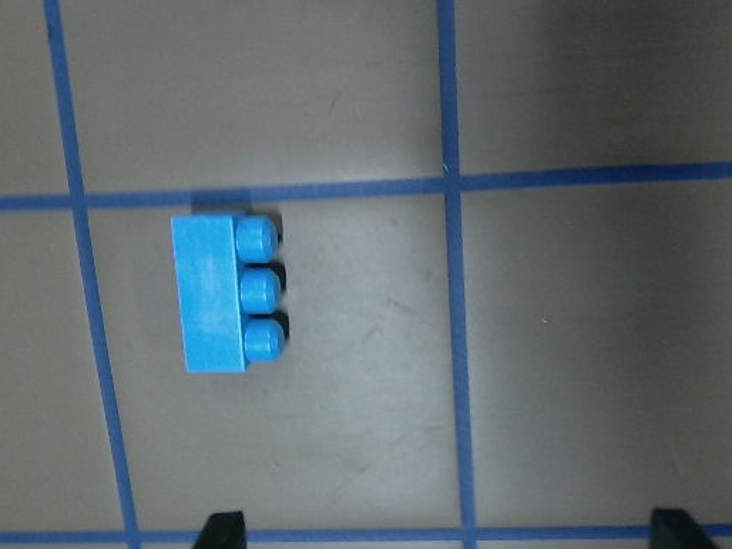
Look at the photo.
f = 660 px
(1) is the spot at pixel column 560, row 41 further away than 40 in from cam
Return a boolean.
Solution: False
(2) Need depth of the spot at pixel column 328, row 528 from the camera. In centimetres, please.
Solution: ~46.2 cm
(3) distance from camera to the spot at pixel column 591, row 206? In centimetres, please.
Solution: ~39.7 cm
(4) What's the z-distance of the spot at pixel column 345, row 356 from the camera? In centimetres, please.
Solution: ~43.6 cm
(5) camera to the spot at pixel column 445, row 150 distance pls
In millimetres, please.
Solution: ~401 mm
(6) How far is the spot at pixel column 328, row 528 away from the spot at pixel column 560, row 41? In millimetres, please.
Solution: ~353 mm
